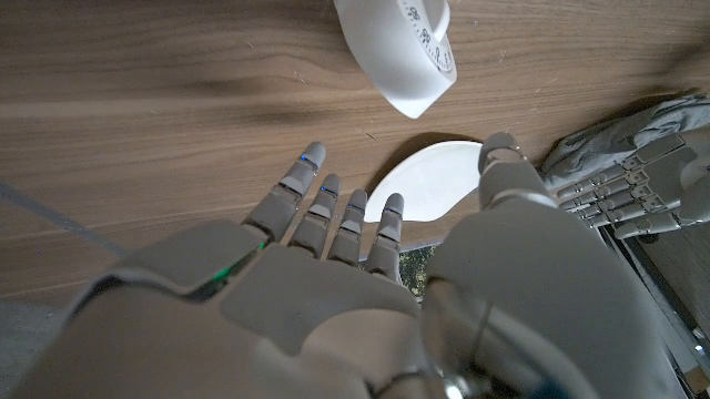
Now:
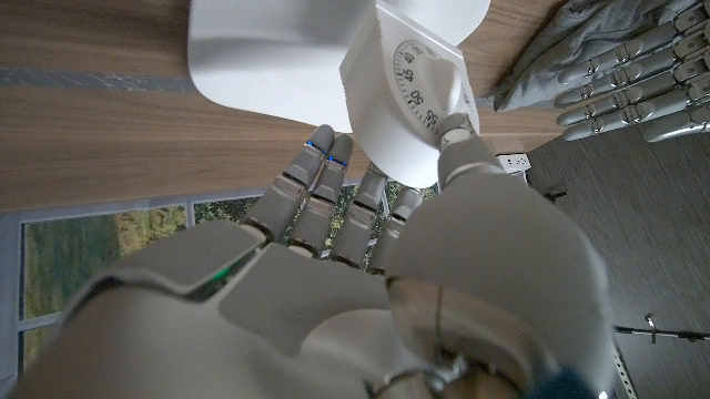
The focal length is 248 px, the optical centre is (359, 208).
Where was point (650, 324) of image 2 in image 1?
out of view
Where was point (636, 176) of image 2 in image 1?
out of view
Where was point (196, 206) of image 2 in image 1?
hidden
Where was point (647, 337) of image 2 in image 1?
out of view
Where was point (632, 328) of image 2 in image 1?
out of view
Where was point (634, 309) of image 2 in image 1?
out of view
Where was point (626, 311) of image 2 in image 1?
out of view
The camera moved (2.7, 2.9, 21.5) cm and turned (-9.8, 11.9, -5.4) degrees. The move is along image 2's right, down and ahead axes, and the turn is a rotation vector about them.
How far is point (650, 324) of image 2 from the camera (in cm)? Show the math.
In image 1: out of view, so can't triangulate
Depth by eye ≈ 160.1 cm
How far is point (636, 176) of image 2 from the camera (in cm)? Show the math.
In image 1: out of view, so can't triangulate
Depth by eye ≈ 163.4 cm
